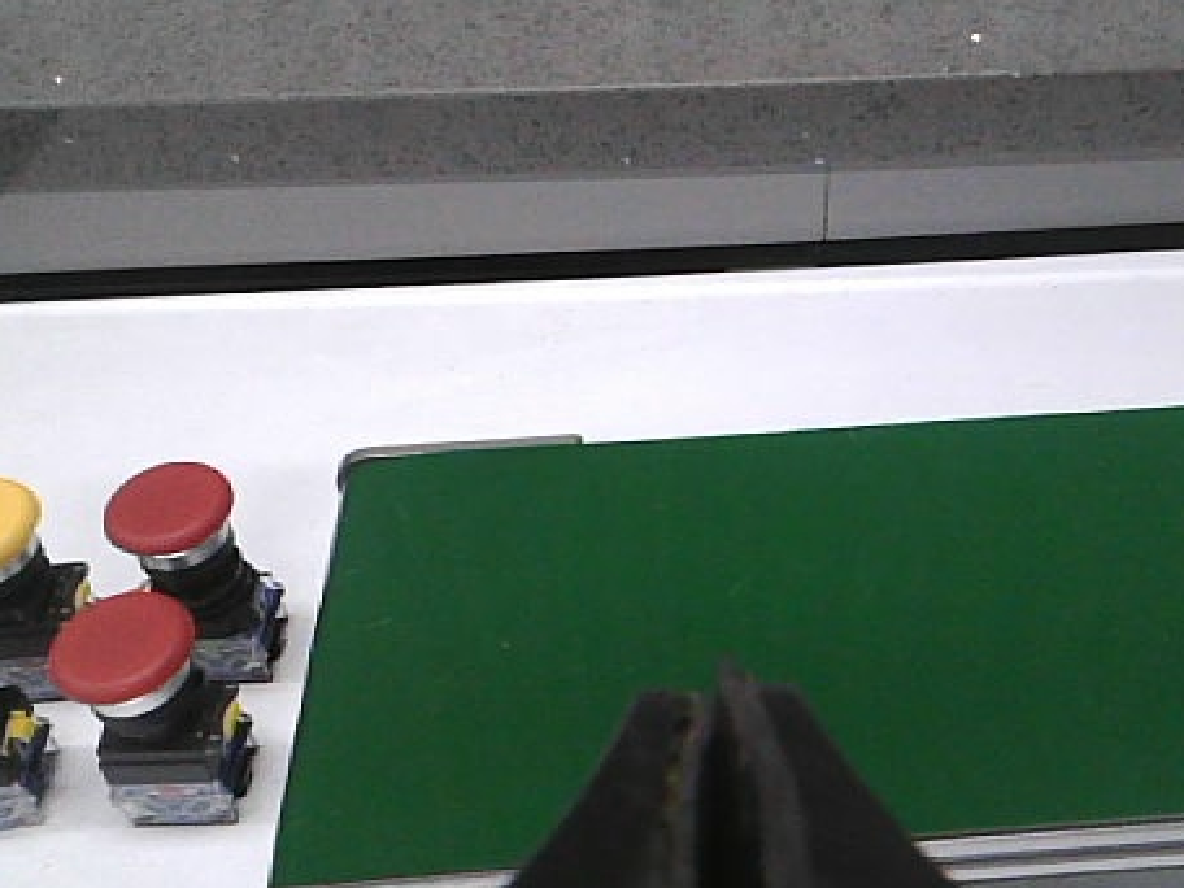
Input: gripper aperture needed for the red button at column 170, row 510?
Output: 0.037 m
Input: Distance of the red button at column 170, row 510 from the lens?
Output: 0.391 m
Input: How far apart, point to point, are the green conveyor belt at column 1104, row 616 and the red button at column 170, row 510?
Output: 0.280 m
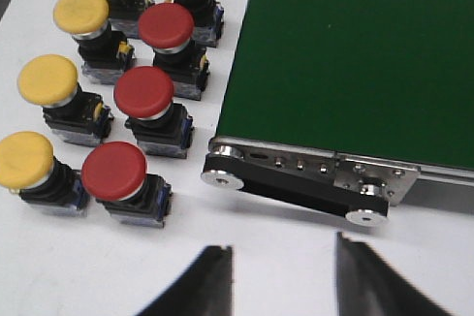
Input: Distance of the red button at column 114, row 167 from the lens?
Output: 0.285 m
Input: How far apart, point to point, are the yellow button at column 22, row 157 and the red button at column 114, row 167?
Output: 0.057 m
